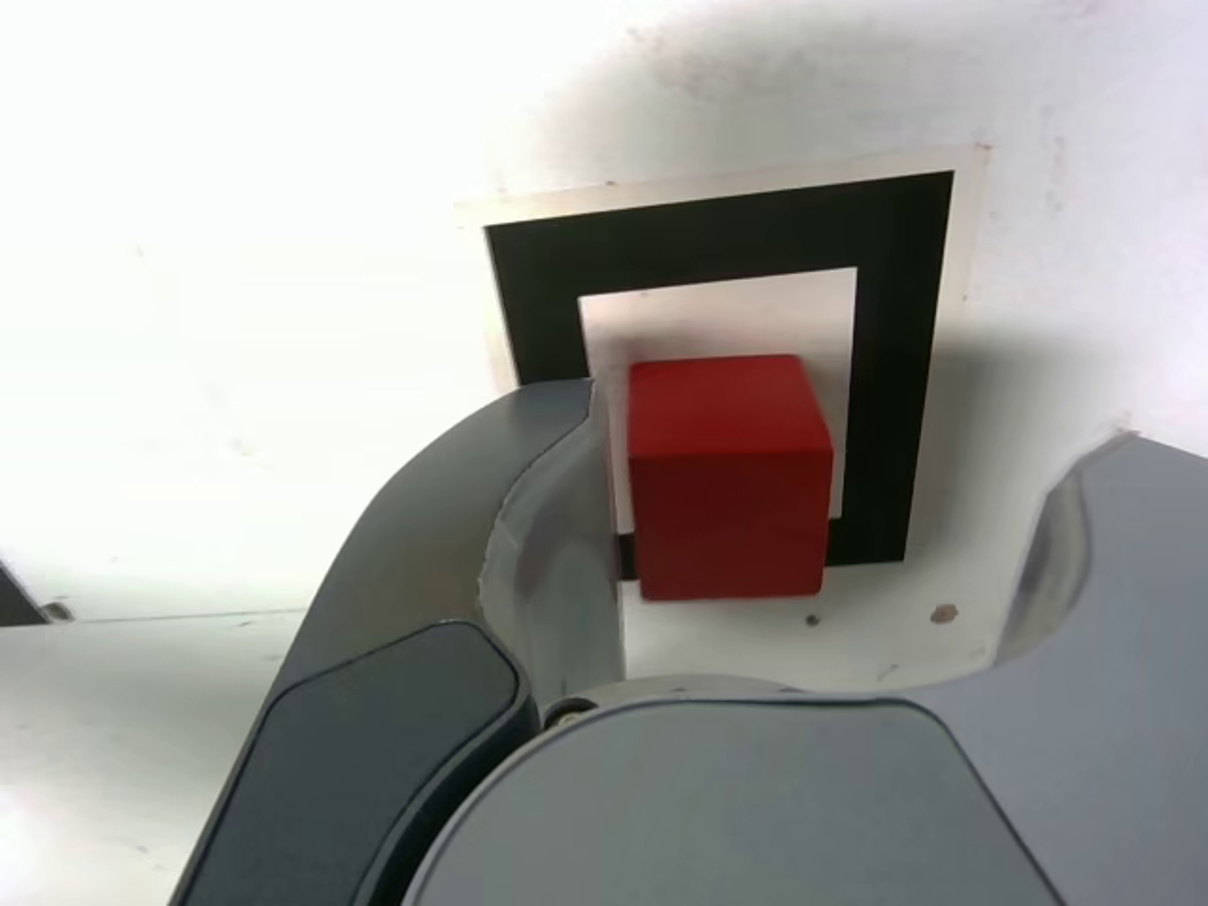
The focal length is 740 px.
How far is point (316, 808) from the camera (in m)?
0.061
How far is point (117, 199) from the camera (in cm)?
15.8
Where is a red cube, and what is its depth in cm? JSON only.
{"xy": [731, 453], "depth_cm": 14.2}
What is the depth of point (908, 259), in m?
0.159
